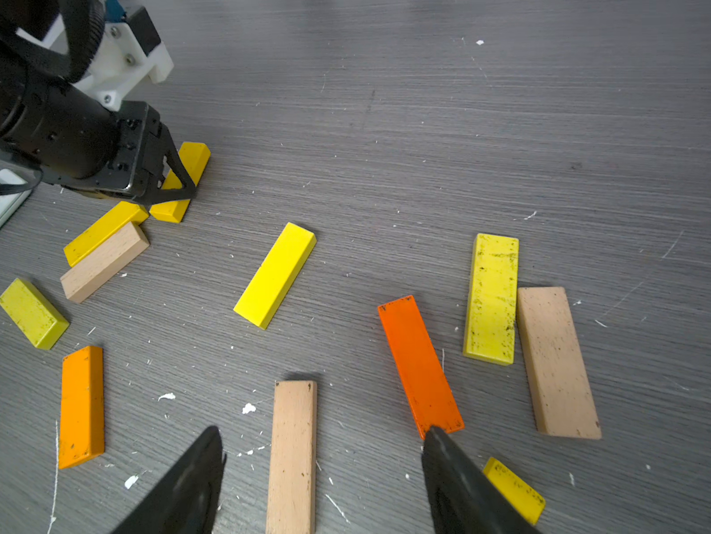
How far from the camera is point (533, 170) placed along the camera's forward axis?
275 mm

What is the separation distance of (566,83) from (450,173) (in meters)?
0.143

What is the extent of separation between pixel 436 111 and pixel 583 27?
0.171 m

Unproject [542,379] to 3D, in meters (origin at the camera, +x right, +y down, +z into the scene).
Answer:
(0.118, 0.067, 0.201)

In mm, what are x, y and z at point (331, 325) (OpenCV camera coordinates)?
(-21, 45, 245)

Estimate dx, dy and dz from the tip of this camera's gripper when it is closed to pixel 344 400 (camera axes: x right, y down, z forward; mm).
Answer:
(-1, 42, 128)

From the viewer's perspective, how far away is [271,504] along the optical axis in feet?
0.624

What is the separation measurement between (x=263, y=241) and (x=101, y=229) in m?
0.189

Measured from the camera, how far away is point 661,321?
21.9cm

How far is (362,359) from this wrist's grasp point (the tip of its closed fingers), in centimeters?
13.9

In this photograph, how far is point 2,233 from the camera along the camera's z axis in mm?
348

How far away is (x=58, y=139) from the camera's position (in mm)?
176

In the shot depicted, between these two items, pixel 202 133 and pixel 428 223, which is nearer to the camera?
pixel 428 223

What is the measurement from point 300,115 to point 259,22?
21.0 cm

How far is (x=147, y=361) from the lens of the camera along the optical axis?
255 millimetres

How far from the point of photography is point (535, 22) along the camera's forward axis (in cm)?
34.4

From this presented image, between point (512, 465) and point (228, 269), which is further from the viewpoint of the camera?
point (228, 269)

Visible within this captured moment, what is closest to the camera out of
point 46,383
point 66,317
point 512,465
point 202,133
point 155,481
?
point 512,465

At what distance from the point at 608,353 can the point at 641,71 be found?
0.253 meters

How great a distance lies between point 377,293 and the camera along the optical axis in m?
0.251

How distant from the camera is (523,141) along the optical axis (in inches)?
11.33

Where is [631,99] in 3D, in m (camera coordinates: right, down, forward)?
(0.244, -0.139, 0.290)

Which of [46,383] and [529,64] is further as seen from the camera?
[529,64]

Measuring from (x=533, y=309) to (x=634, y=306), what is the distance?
2.73 inches

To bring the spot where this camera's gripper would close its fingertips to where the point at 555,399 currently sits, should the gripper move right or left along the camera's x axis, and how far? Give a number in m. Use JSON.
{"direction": "right", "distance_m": 0.131}

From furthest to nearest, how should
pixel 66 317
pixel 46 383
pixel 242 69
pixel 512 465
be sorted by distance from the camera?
pixel 242 69 > pixel 66 317 > pixel 46 383 > pixel 512 465

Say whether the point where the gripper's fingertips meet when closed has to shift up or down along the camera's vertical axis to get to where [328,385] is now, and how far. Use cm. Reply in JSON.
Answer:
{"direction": "down", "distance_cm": 3.4}
